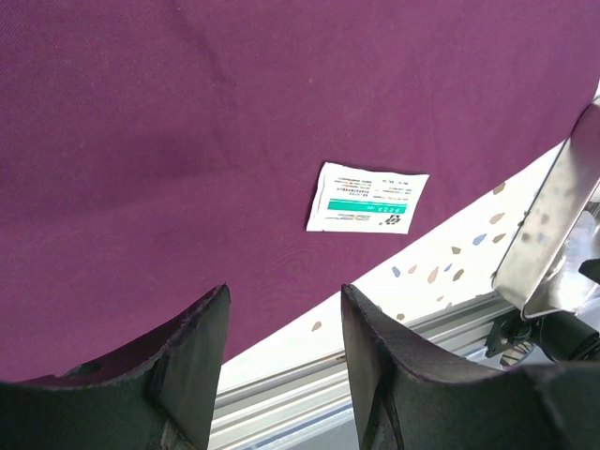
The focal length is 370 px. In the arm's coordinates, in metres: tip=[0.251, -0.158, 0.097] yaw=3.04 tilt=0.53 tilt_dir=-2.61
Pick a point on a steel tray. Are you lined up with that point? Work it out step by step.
Steel tray: at (553, 226)
Spot straight below the gripper: (229, 204)
Error right in the picture ≈ 0.310 m
Error up in the picture ≈ -0.081 m
Picture right, in the arm's axes = (cos(yaw), sin(yaw)) = (cos(3.04), sin(3.04)) = (-0.995, 0.101)
Picture up, in the arm's axes = (-sin(yaw), cos(yaw)) = (-0.101, -0.995)
Move = error right * picture right + error up * picture up = 0.310 * (-0.995, 0.101) + (-0.081) * (-0.101, -0.995) = (-0.300, 0.112) m
Target = tip + move = (0.251, -0.158) + (-0.300, 0.112) = (-0.049, -0.046) m
Length of the move = sqrt((-0.300)^2 + 0.112^2) = 0.320 m
Lined up (within 0.02 m)? 0.320 >= 0.02, so no
